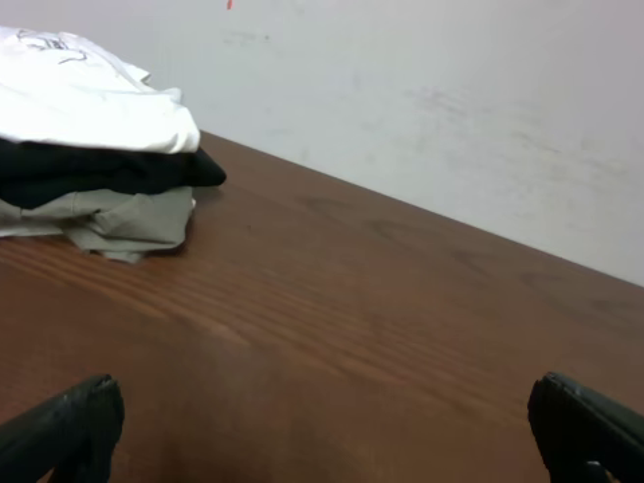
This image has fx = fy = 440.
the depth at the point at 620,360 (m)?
about 0.46 metres

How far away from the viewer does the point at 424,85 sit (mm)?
about 549 millimetres

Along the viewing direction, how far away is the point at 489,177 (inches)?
about 23 inches

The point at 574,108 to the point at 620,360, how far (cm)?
about 31 centimetres

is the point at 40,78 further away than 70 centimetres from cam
no

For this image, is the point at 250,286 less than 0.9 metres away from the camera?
yes

